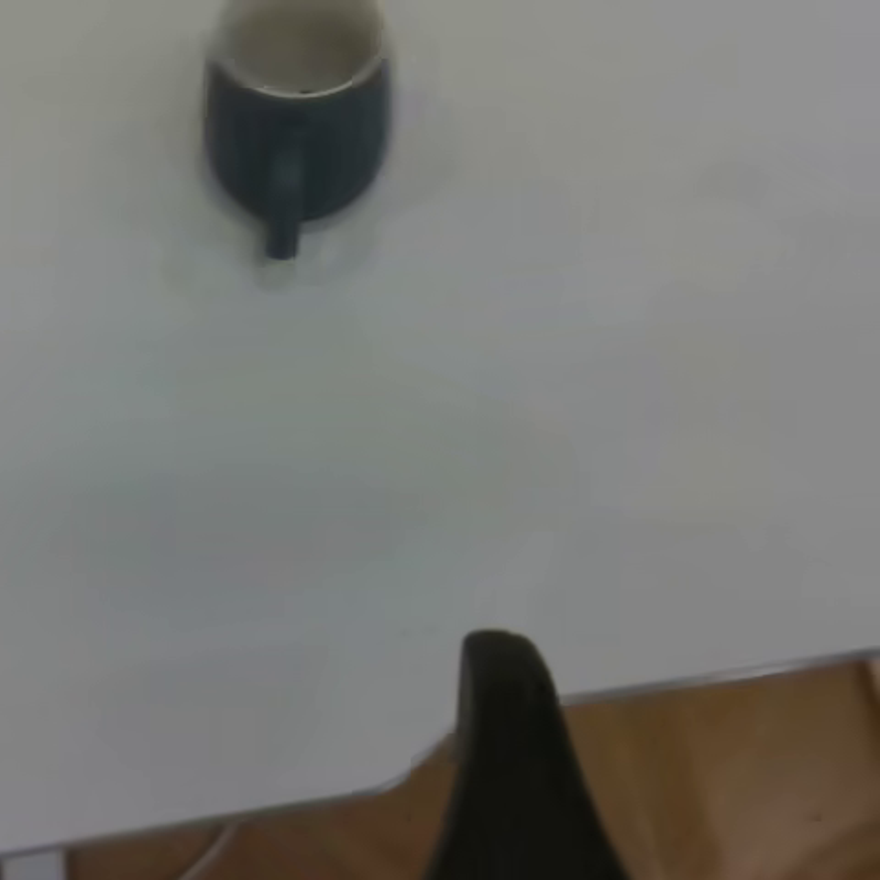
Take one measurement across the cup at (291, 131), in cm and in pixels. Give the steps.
Physical span ≈ 8.9 cm
Opposite edges: (204, 131), (389, 131)
Span in pixels = 389 − 204 = 185 px
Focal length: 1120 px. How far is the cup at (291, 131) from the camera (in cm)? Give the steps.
Depth = focal length × physical span / span in pixels = 1120 × 8.9 / 185 = 53.9 cm
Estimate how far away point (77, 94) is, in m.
0.60
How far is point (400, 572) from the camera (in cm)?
49.3
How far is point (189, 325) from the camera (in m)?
0.54
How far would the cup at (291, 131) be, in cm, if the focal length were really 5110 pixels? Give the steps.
Depth = focal length × physical span / span in pixels = 5110 × 8.9 / 185 = 245.8 cm
